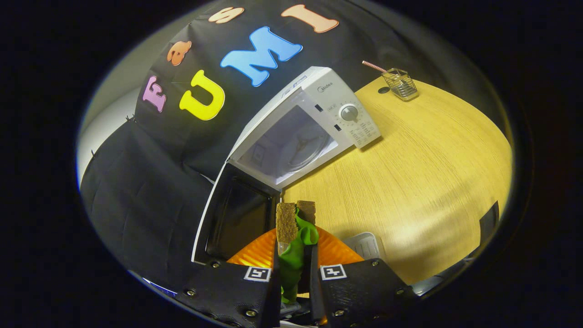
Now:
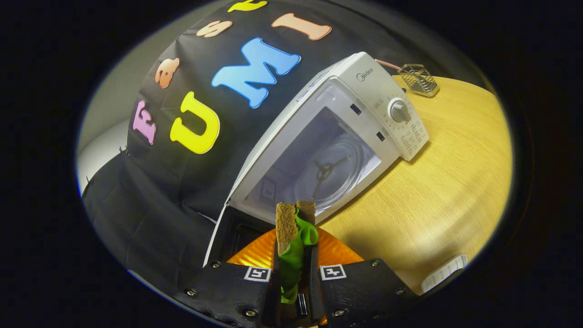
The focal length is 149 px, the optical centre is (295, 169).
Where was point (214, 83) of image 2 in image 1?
[222, 64]
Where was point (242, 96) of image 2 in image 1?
[246, 76]
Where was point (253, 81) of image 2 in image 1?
[257, 65]
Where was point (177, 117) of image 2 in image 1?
[187, 90]
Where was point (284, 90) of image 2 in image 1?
[283, 74]
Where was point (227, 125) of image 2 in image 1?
[232, 98]
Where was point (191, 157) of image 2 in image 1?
[197, 123]
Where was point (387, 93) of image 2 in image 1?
[341, 100]
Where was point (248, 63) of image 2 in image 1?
[254, 48]
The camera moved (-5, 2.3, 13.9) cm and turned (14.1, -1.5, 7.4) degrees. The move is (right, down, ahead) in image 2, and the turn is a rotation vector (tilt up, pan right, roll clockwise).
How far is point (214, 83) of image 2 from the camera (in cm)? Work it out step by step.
In image 1: (222, 64)
Lens distortion: too large to triangulate
Depth ~ 49.3 cm
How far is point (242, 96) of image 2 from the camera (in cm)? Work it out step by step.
In image 1: (246, 76)
Lens distortion: too large to triangulate
Depth ~ 54.4 cm
